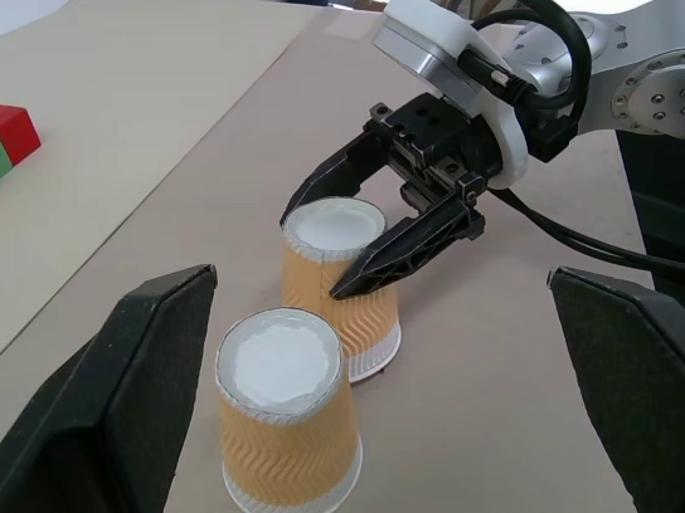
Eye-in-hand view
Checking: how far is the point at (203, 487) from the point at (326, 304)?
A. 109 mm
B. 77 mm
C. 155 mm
A

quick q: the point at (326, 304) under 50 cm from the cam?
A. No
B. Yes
B

